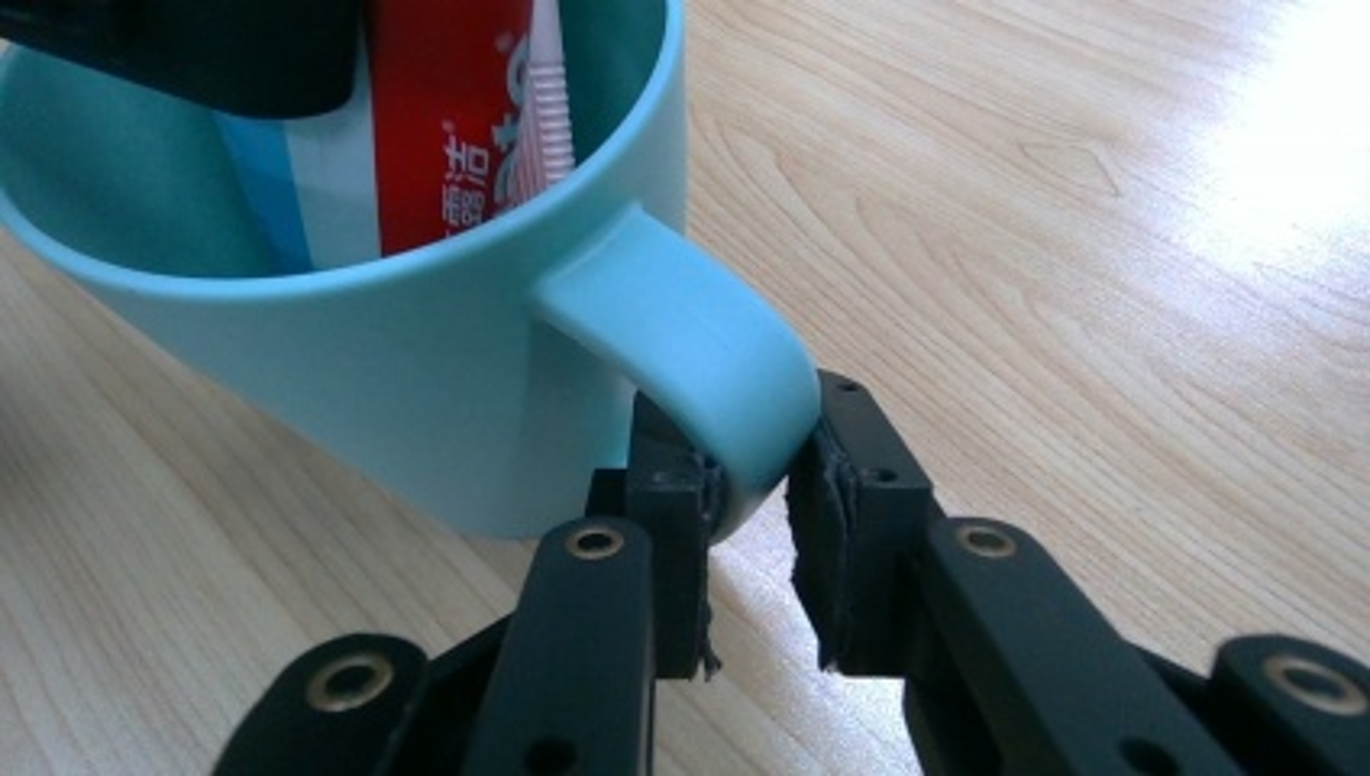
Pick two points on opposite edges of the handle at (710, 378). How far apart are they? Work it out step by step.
Actual size ≈ 3.0 cm
Edge pixels: (603, 241), (784, 473)
Size in the image = √((784 − 603)² + (473 − 241)²) = 294 px
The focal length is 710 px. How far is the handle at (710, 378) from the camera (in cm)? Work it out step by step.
Distance = focal length × actual size ÷ size in the image = 710 × 3.0 ÷ 294 = 7.2 cm
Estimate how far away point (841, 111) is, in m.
0.223
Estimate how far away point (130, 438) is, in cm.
17.7
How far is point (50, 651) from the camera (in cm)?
15.1
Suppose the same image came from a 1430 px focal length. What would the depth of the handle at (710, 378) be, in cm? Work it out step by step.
Distance = focal length × actual size ÷ size in the image = 1430 × 3.0 ÷ 294 = 14.6 cm
